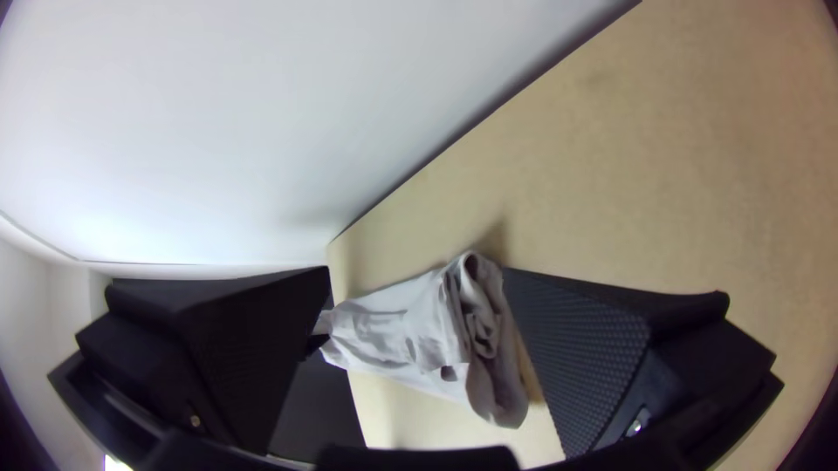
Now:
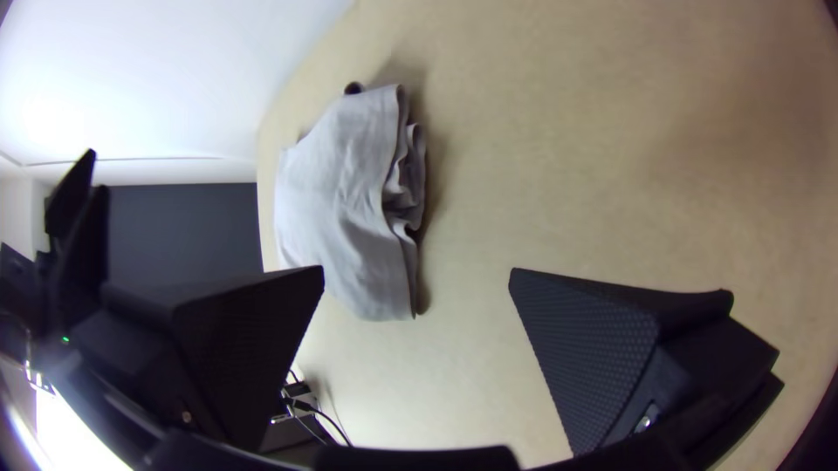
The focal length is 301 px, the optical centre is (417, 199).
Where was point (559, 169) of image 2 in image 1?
hidden
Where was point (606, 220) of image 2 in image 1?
hidden
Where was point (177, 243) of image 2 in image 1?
hidden
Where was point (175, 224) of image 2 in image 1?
hidden
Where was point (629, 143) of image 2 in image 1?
hidden
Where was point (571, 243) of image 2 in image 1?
hidden
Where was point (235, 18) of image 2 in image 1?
[311, 183]
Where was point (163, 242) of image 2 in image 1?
hidden
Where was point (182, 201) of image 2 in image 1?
hidden
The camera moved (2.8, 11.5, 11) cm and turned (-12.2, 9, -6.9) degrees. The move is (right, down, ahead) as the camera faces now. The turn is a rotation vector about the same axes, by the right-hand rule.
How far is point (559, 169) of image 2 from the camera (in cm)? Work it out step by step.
Same point in image 1: hidden, so can't triangulate
Estimated depth ~ 15.4 cm
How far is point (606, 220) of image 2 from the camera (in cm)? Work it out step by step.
Same point in image 1: hidden, so can't triangulate
Estimated depth ~ 13.3 cm
